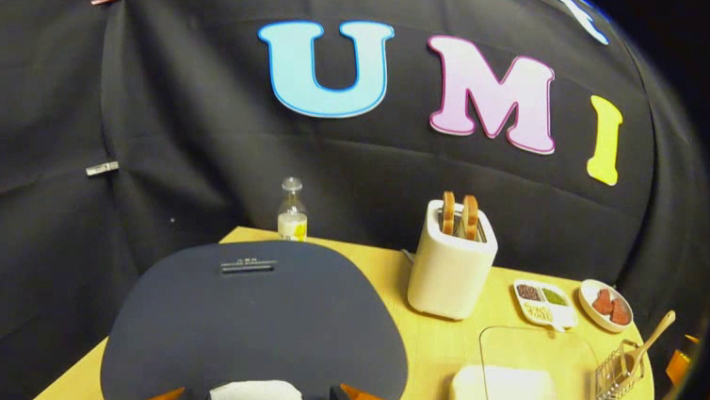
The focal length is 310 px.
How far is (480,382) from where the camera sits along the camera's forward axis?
12.81 inches

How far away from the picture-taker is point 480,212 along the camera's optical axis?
1.914 feet

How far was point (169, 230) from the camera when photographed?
0.800 metres

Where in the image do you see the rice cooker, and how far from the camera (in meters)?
[254, 325], 0.172 meters

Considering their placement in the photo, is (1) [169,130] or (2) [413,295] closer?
(2) [413,295]

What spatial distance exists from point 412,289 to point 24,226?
2.965 feet

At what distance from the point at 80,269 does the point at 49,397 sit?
0.559m

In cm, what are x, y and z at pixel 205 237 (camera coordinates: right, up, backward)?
(-44.6, -11.9, -81.7)

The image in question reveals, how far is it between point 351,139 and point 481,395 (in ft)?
2.083

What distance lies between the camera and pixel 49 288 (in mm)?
442

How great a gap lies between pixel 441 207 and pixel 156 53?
893 mm

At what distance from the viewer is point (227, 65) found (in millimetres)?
679

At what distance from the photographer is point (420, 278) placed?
1.629 ft

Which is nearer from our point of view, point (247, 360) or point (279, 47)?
point (247, 360)

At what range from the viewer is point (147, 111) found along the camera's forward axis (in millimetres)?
713

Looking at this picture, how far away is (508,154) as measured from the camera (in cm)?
68.7

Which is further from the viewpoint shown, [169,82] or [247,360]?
[169,82]

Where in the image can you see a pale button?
[254, 393]

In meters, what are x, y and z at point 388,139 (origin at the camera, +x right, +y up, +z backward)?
(0.085, 0.165, -0.710)
